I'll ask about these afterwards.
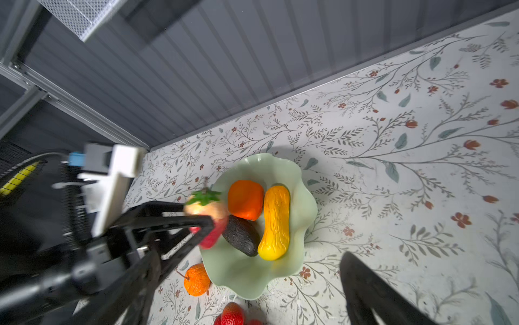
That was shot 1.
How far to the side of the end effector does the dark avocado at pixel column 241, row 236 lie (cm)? left by 1.3 cm
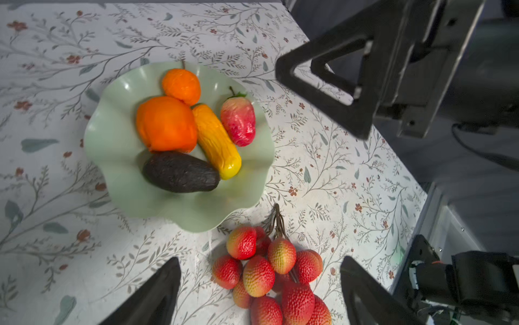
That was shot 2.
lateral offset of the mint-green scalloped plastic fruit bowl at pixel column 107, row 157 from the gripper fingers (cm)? left by 16.1 cm
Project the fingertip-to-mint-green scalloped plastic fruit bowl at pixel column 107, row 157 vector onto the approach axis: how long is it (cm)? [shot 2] 11.6 cm
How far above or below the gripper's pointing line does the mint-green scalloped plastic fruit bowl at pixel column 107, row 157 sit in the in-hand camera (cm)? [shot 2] up by 0.5 cm
